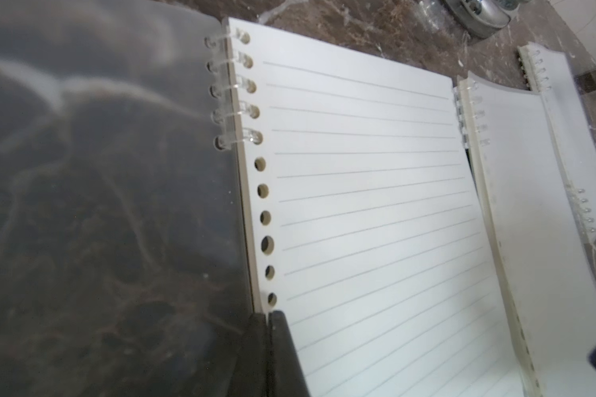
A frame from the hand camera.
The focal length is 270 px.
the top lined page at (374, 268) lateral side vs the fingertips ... right
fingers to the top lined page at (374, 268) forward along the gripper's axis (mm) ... 33
